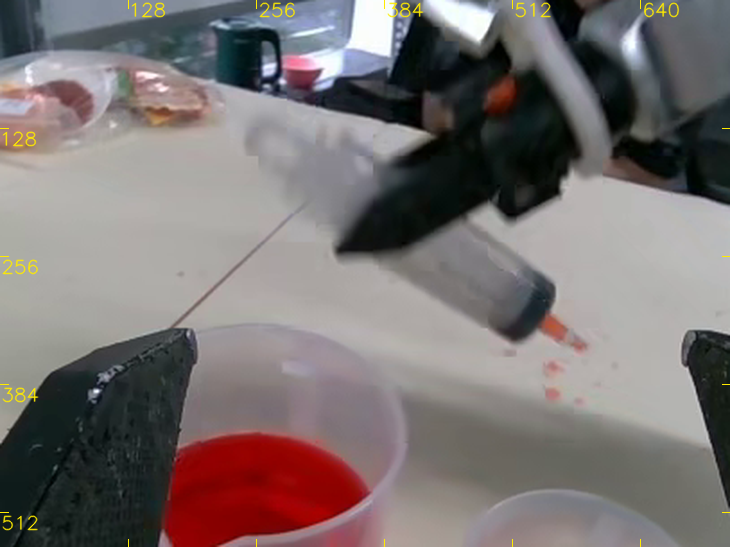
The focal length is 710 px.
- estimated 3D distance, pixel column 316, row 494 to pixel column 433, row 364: 169 mm
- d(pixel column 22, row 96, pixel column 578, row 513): 544 mm
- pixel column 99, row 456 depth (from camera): 70 mm
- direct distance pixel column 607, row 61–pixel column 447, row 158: 67 mm
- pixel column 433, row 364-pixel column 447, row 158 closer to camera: pixel column 447, row 158
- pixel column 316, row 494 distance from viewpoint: 256 mm
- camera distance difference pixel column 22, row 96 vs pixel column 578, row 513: 351 mm
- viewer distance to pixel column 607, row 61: 257 mm
